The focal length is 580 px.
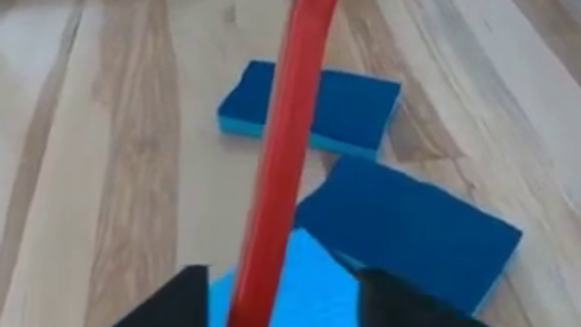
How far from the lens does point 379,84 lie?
1.333 feet

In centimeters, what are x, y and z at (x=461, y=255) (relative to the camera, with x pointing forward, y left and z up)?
(29.9, -8.5, -4.6)

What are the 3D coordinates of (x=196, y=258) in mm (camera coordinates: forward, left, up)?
(311, 52, -52)

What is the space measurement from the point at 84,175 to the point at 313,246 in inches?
6.33

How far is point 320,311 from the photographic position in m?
0.269

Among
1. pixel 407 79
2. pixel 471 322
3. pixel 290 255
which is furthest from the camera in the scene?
pixel 407 79

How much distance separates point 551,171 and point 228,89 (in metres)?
0.220

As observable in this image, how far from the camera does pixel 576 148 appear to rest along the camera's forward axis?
0.376 meters

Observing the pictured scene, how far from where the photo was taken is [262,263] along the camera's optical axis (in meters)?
0.095

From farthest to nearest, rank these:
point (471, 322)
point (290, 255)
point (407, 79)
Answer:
1. point (407, 79)
2. point (290, 255)
3. point (471, 322)

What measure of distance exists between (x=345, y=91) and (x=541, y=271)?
0.167m

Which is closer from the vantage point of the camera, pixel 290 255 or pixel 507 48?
pixel 290 255

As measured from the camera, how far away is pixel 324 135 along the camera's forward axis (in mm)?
369

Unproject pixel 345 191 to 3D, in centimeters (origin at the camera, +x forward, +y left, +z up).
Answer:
(33.4, -3.0, -1.6)

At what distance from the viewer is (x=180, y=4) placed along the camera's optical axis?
524 mm

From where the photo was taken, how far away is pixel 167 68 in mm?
448

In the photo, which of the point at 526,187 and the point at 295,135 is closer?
the point at 295,135

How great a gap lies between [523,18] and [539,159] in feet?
0.548

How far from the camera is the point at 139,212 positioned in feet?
1.102

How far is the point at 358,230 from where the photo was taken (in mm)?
313

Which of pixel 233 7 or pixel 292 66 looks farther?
pixel 233 7

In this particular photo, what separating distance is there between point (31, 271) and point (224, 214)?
11.4 centimetres

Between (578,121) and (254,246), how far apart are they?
0.356 meters
